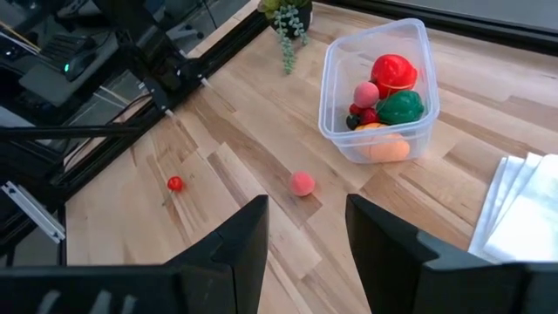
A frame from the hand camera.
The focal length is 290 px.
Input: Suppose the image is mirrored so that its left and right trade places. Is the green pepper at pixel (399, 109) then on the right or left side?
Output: left
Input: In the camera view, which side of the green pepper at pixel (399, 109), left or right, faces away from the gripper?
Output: right
